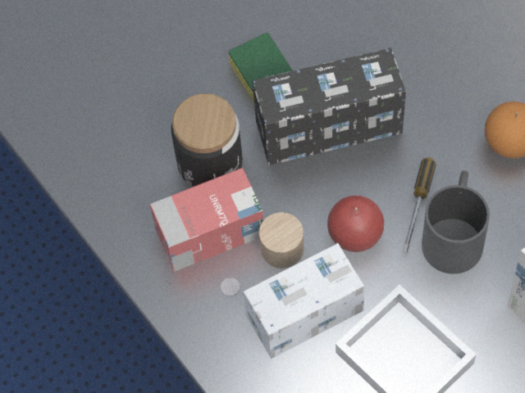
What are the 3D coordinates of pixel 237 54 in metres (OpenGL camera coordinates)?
(-0.031, 0.179, -2.060)

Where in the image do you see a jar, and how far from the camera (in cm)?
(206, 138), 191.7 cm

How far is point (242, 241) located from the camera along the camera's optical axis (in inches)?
77.41

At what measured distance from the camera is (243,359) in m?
1.91

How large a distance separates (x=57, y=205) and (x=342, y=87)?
1.248ft

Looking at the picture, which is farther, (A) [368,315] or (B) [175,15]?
(B) [175,15]

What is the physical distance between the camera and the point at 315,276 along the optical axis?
1.87 m

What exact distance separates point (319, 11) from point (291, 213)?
292 mm

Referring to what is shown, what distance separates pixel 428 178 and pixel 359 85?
14.6cm

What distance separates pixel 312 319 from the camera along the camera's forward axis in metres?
1.87

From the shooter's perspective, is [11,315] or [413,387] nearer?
[413,387]

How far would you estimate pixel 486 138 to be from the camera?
1.99 m

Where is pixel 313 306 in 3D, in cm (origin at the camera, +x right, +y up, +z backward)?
(5.8, -12.5, -185.5)

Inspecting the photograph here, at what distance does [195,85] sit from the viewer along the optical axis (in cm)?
207.7

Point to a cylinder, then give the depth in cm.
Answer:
(281, 240), 192.5 cm

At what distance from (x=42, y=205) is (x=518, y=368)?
3.883ft

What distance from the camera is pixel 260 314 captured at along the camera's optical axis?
1.85 metres

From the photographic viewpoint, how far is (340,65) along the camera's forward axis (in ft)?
6.43
